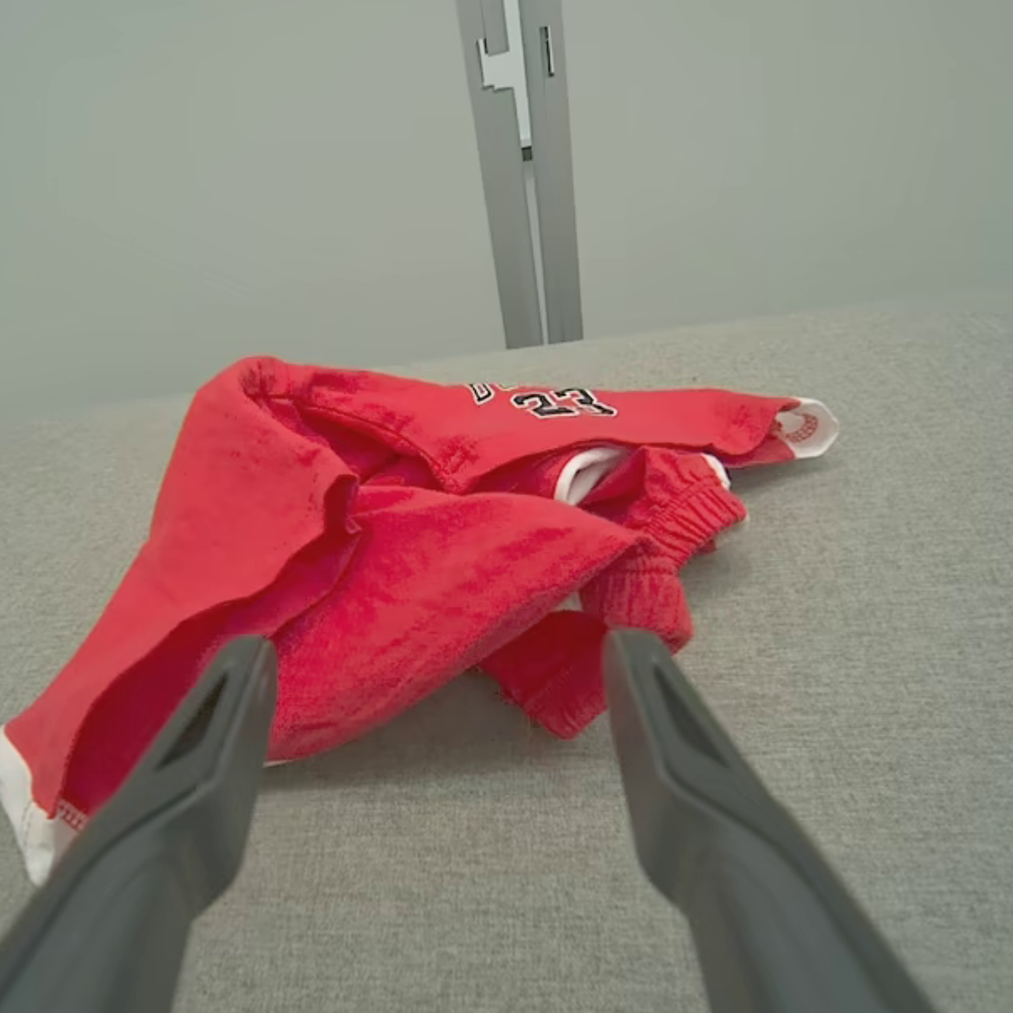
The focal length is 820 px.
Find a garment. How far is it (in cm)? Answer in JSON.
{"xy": [379, 545], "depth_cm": 23.5}
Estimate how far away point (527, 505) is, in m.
0.21
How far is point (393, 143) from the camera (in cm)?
70.3
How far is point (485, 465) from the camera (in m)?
0.27
